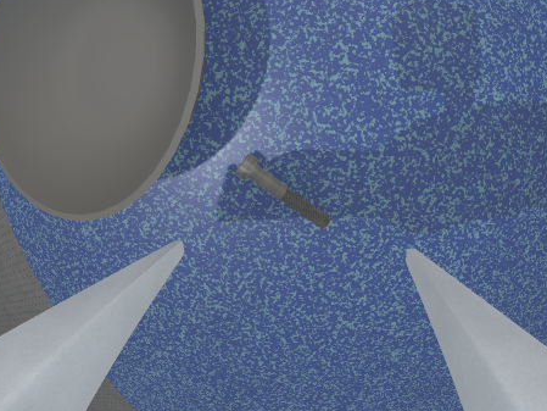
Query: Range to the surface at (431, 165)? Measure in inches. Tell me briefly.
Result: Estimated at 5.9 in.
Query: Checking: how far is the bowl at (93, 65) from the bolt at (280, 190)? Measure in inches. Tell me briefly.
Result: About 5.0 in, straight-line.
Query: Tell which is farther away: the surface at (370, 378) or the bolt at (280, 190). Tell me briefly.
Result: The surface at (370, 378) is the farther one.
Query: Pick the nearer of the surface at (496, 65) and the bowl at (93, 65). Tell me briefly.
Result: It's the surface at (496, 65).
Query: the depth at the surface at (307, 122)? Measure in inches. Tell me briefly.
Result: 5.9 in, roughly.
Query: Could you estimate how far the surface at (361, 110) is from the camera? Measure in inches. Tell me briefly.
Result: The depth is 5.7 in.
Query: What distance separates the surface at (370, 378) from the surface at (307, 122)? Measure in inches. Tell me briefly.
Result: That's roughly 7.3 in.
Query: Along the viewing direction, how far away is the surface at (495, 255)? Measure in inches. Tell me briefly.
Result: The camera is 6.4 in from the surface at (495, 255).
